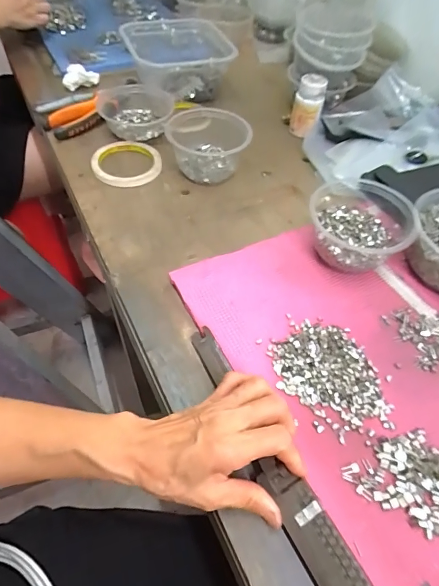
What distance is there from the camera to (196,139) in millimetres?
614

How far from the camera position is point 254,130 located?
2.059 feet

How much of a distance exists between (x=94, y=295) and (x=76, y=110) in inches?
29.60

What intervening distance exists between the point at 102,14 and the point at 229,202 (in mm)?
600

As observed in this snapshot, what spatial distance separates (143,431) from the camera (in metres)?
0.293

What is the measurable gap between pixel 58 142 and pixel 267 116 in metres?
0.347

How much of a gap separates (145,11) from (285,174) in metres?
0.583

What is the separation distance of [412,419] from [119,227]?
0.383 m

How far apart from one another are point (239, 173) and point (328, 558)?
0.454m

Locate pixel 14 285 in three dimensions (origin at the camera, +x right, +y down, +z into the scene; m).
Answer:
(-0.457, -0.017, 0.839)

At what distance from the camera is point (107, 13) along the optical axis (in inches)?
31.92

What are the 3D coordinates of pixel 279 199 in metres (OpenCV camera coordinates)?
(0.084, -0.131, 0.527)

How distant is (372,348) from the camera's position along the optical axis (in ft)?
1.245

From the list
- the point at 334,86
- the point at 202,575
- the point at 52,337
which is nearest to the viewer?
the point at 202,575

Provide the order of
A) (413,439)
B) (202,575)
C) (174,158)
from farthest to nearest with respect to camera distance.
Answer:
1. (174,158)
2. (202,575)
3. (413,439)

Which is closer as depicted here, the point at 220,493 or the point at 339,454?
the point at 220,493

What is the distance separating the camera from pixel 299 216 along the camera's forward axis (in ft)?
1.681

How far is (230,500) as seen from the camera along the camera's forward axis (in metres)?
0.281

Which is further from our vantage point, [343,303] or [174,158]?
[174,158]

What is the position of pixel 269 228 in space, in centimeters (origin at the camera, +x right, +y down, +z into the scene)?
(6.7, -8.5, 49.9)

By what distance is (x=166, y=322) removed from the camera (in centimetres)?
39.6

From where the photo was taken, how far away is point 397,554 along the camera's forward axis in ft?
0.910

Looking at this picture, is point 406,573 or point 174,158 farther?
point 174,158
